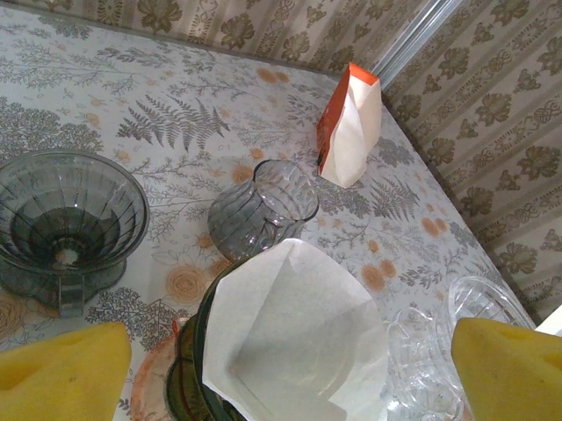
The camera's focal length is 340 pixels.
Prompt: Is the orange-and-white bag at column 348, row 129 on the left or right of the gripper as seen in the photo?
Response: Right.

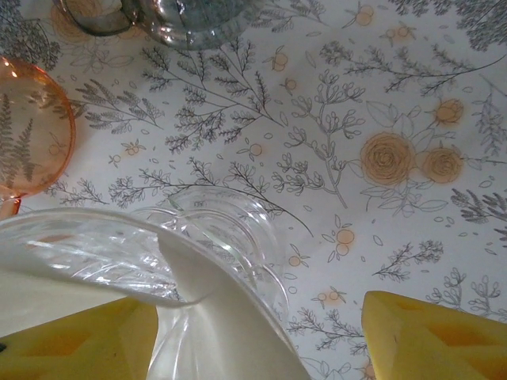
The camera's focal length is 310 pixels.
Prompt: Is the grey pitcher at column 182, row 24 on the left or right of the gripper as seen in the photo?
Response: Left.

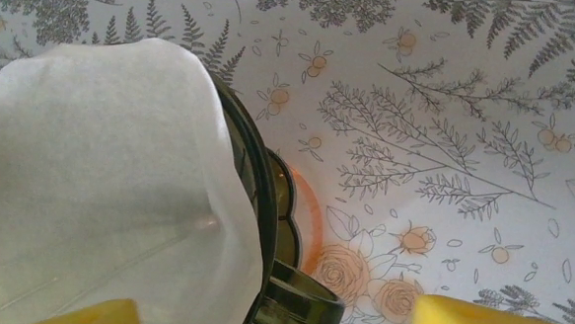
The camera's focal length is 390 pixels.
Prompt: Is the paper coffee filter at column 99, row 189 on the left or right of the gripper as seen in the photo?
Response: Left.

